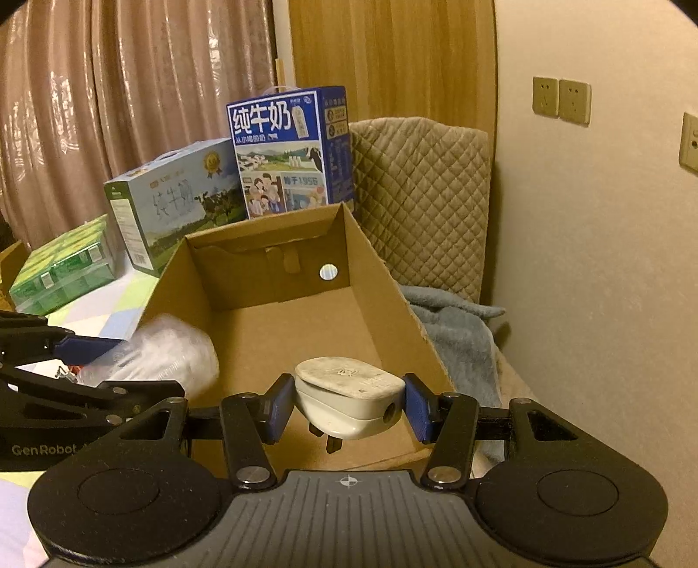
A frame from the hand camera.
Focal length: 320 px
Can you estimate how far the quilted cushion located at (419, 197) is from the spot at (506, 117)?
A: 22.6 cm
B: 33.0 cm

B

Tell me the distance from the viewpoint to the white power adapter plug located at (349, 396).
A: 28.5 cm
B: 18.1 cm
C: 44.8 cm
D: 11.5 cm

D

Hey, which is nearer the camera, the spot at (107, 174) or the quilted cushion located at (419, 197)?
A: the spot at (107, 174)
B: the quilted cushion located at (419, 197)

B

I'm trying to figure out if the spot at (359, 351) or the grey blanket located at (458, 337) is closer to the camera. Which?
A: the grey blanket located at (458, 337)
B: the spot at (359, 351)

B

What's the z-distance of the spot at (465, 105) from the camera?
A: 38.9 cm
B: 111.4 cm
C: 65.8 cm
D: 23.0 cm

C

